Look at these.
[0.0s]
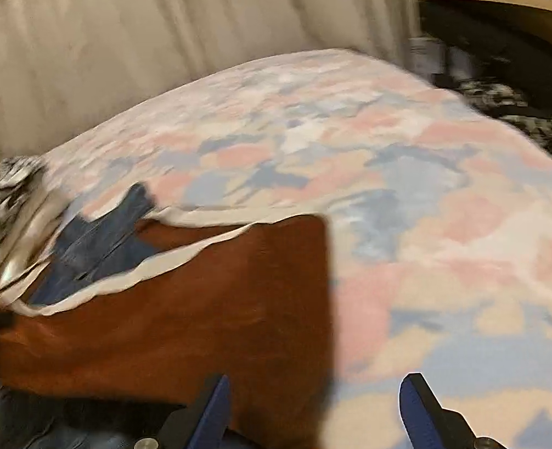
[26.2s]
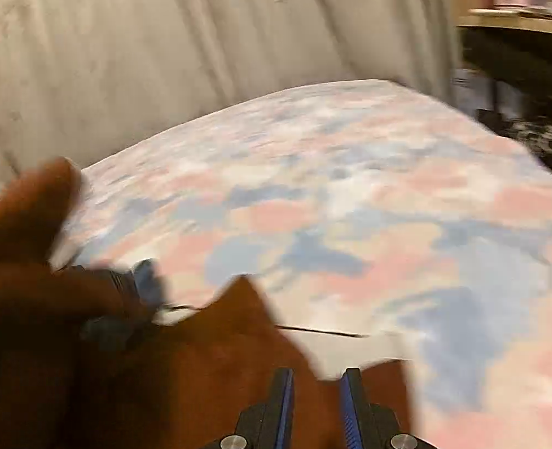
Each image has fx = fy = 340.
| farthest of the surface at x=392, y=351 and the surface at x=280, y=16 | the surface at x=280, y=16 |
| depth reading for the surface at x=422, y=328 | 266 mm |
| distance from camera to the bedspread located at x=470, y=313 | 260 mm |
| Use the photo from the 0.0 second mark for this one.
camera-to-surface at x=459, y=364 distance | 201 mm |
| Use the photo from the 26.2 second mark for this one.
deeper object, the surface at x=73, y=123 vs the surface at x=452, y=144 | the surface at x=73, y=123 |
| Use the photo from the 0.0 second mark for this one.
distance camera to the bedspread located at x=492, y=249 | 282 mm |
